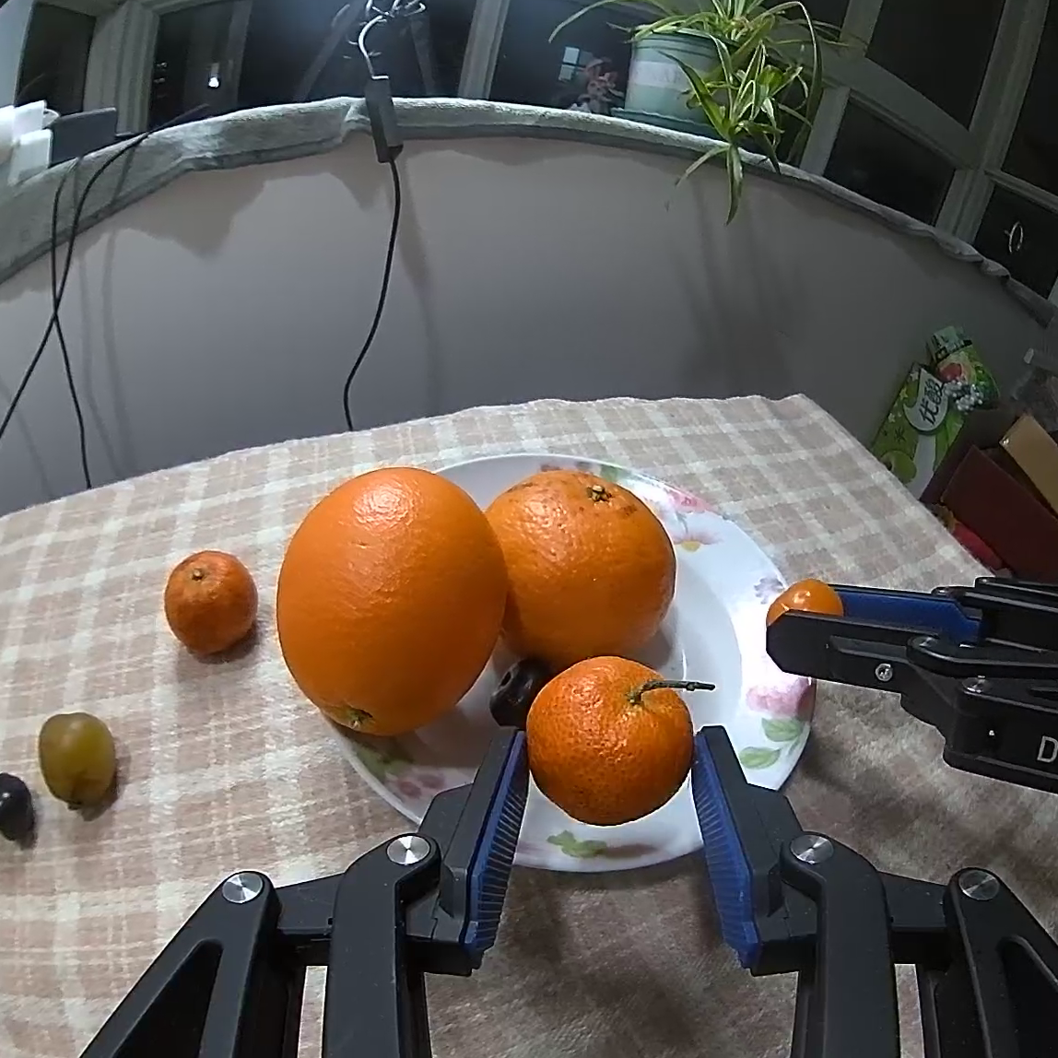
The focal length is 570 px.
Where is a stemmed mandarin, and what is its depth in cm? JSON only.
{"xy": [608, 740], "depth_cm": 10.5}
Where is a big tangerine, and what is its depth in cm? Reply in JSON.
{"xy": [585, 570], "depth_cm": 16.9}
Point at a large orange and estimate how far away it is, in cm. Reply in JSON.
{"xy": [392, 597], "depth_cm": 12.2}
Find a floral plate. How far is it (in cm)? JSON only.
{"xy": [742, 620], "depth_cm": 21.7}
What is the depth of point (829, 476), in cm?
35.9
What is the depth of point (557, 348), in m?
0.477
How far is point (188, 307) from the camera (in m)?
0.293
